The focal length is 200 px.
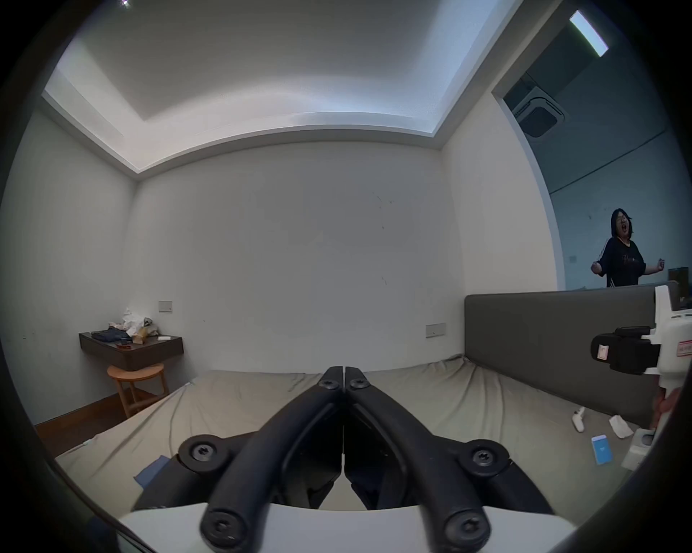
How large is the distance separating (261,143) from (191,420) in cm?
198.9

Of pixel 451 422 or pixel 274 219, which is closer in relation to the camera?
pixel 451 422

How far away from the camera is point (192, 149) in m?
1.277

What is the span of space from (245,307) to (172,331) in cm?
77.3

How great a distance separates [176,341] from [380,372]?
5.191ft

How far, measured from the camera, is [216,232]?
1.375 m

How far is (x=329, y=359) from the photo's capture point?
4.416 ft

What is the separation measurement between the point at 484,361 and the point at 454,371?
0.748 feet

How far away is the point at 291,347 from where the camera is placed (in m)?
1.338

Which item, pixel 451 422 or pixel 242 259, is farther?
pixel 242 259

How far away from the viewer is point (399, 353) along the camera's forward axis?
138.0cm

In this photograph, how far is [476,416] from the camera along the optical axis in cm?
62.1

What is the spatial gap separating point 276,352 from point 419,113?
8.058 ft

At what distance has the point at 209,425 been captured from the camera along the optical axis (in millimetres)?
610

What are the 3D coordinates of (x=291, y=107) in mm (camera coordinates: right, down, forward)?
(-497, -1538, 1386)

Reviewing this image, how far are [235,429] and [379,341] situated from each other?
1.048 meters

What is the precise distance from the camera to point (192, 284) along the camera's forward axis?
1.320m

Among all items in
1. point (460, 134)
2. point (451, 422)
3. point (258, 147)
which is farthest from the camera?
point (258, 147)

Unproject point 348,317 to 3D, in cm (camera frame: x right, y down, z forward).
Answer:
(1.7, 27.5, 138.4)

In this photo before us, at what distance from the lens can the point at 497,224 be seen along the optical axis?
3.463 ft

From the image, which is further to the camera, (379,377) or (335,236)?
(335,236)

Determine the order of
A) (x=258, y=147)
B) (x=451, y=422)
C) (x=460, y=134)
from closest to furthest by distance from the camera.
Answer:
(x=451, y=422) < (x=460, y=134) < (x=258, y=147)

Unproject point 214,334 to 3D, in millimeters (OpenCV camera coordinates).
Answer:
(-985, 426, 1301)
